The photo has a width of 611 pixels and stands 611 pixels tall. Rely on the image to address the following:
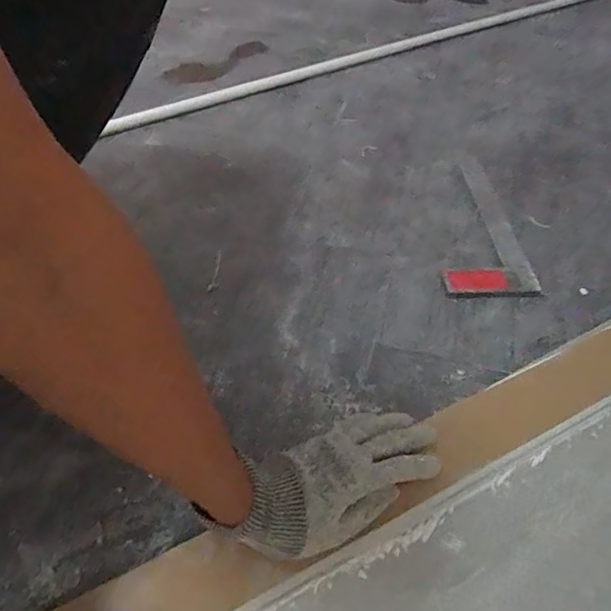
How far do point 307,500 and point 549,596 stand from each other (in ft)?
0.73

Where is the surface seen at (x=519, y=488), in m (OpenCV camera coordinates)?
(0.204, 0.173, 0.470)

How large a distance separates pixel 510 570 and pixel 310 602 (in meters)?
0.17

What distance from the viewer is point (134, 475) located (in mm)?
465

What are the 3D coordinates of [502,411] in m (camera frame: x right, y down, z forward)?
(0.278, 0.150, 0.697)

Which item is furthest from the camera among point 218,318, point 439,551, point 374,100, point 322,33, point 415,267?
point 322,33

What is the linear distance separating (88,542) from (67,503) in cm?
4.2

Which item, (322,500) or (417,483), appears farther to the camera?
(417,483)

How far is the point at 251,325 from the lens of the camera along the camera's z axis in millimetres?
586

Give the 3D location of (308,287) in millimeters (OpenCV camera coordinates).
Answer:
(4, -23, 631)

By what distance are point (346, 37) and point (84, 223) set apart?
3.771 ft

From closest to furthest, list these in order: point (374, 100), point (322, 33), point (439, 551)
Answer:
1. point (439, 551)
2. point (374, 100)
3. point (322, 33)

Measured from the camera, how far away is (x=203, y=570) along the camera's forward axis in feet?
1.32

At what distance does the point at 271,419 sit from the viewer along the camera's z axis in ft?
1.69

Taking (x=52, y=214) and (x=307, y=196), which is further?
(x=307, y=196)

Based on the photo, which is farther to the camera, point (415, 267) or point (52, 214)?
point (415, 267)

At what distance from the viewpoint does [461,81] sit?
1.00 metres

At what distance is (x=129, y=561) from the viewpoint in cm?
41.7

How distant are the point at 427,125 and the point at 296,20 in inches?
23.36

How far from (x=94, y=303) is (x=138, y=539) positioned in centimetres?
29.9

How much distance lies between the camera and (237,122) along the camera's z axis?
0.90 metres

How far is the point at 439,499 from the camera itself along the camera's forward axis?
449 millimetres

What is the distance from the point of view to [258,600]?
1.281 ft
